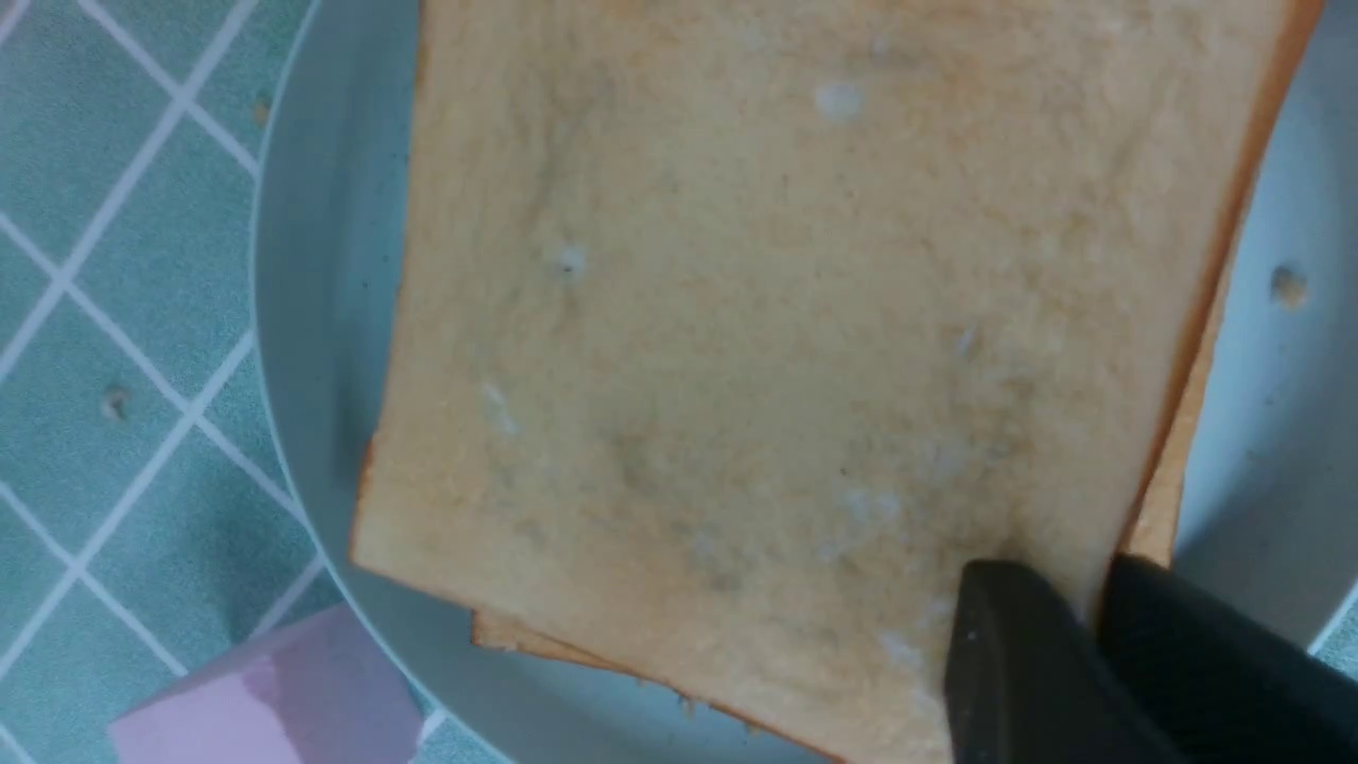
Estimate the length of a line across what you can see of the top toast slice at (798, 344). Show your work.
Physical size ~ 10.3 cm
Endpoints: (400, 292), (1178, 394)
Size in pixels = sqrt((1178 - 400)**2 + (394 - 292)**2) = 785 px
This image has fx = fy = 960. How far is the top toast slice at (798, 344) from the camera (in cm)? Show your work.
Depth = focal length * physical size / size in pixels = 960 * 10.3 / 785 = 12.6 cm
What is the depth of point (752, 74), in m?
0.113
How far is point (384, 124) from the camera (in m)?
0.175
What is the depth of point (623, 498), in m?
0.124
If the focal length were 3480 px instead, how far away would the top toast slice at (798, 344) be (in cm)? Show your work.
Depth = focal length * physical size / size in pixels = 3480 * 10.3 / 785 = 45.7 cm
